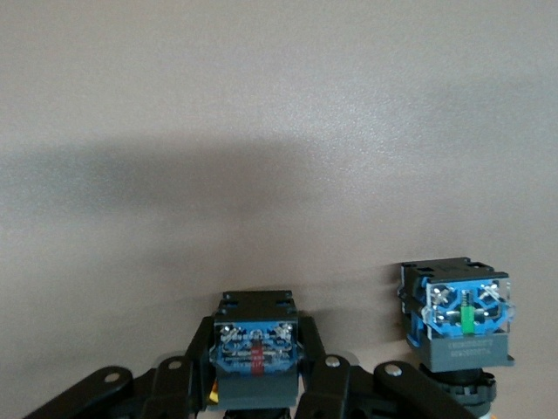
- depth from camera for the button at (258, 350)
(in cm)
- 13.1cm
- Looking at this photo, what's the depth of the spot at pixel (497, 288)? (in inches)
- 5.2in
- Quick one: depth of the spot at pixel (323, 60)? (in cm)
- 14.1cm
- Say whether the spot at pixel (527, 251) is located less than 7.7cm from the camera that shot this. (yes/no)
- no
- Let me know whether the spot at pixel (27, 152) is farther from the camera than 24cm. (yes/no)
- no
